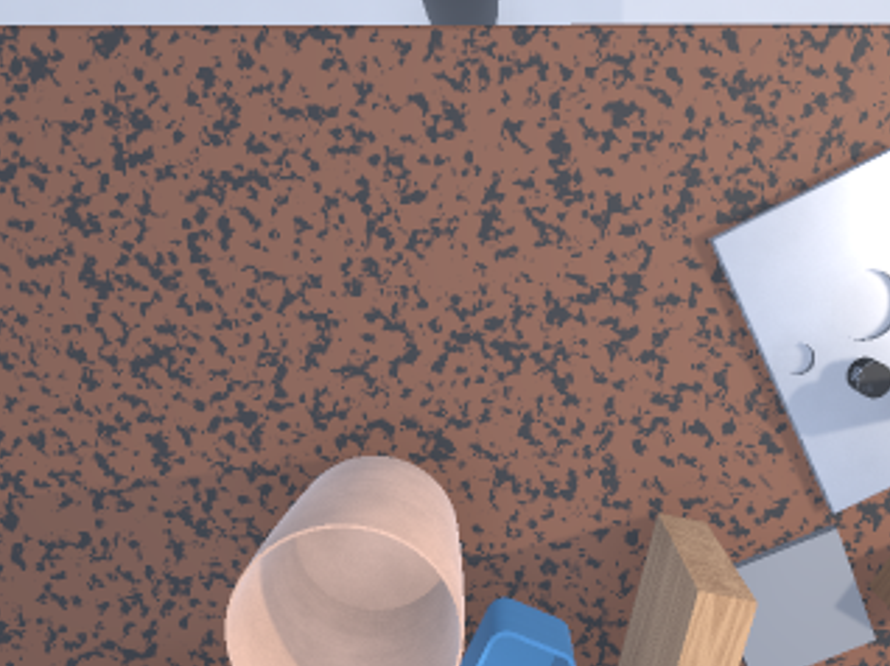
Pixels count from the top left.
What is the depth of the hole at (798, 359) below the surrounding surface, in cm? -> 0.5
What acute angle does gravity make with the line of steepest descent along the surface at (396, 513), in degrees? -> 2
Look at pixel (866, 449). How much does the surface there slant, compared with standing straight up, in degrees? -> 90
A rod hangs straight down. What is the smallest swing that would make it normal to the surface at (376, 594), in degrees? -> 3
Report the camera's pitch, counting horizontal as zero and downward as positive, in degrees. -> 81
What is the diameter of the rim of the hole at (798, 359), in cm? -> 1.6
